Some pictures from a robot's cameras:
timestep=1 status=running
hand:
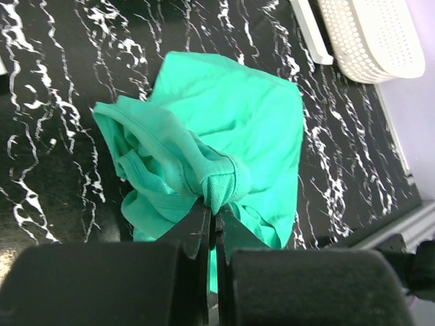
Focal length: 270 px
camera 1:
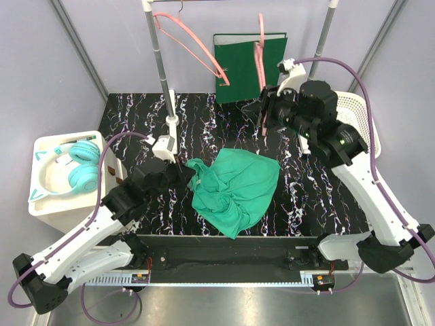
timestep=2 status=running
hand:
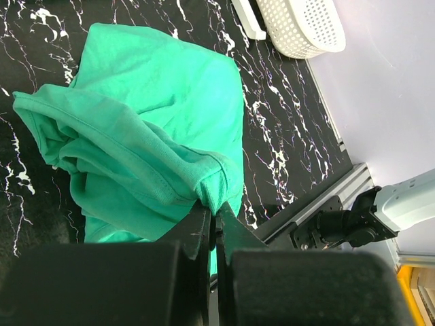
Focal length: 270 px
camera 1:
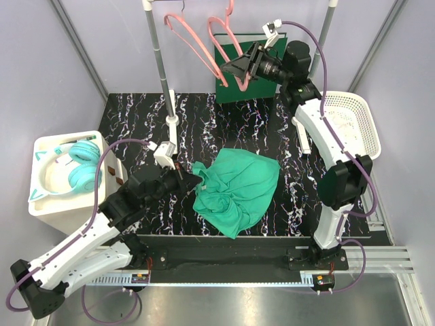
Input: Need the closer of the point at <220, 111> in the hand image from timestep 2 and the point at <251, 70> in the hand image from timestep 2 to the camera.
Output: The point at <220, 111> in the hand image from timestep 2.
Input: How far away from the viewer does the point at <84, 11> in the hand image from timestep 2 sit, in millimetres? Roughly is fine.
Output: 361 millimeters.
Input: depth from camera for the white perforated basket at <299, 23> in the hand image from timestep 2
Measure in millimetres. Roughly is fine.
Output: 532 millimeters.
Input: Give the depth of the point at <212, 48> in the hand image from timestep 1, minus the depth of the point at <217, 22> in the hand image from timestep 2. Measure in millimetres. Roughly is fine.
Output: -77 millimeters.
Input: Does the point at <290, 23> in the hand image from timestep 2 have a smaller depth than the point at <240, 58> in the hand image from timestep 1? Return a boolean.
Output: False
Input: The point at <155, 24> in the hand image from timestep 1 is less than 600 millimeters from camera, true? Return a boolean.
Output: True
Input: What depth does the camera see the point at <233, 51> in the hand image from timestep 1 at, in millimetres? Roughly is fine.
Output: 463 millimeters.
